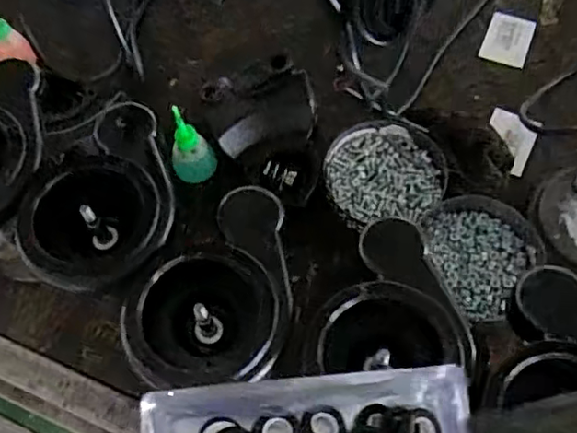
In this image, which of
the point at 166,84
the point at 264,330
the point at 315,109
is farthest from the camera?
the point at 166,84

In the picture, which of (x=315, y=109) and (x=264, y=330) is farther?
(x=315, y=109)

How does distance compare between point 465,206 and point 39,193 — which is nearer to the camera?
point 39,193

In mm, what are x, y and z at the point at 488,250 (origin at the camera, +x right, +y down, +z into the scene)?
(208, 35, 638)

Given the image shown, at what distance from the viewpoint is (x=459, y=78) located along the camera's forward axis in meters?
0.753

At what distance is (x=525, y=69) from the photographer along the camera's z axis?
2.516ft

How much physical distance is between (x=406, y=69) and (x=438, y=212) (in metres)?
0.205

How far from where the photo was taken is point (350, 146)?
701mm

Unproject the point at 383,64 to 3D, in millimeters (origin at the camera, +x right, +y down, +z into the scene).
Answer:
(117, -187, 759)

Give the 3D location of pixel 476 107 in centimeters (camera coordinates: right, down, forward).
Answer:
(22.6, -13.1, 73.6)

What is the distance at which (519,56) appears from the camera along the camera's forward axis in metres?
0.771

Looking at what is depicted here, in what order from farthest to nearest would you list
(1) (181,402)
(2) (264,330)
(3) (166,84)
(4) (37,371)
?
1. (3) (166,84)
2. (4) (37,371)
3. (2) (264,330)
4. (1) (181,402)

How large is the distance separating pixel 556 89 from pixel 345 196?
0.981 feet

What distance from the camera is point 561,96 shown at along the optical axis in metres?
0.734

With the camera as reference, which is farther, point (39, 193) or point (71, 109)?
point (71, 109)

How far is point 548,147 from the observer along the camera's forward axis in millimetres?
697

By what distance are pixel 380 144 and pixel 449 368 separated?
1.309ft

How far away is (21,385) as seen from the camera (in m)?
0.617

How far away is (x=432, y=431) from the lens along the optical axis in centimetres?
34.1

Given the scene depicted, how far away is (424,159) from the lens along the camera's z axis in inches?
27.02

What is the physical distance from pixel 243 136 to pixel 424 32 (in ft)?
0.922

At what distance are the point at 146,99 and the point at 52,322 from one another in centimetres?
28.0

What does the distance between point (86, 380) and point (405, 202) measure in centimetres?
37.5
